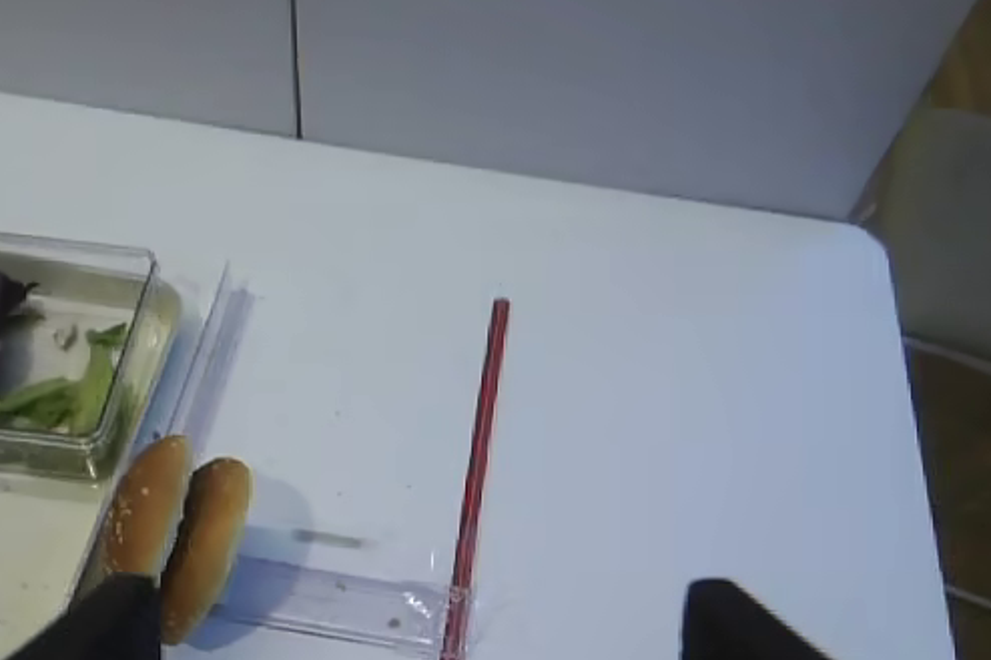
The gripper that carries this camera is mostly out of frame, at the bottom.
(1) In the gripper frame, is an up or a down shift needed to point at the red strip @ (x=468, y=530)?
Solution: down
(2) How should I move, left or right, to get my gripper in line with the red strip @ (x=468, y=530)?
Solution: right
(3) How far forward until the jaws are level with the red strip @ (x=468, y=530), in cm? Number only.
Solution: 38.3
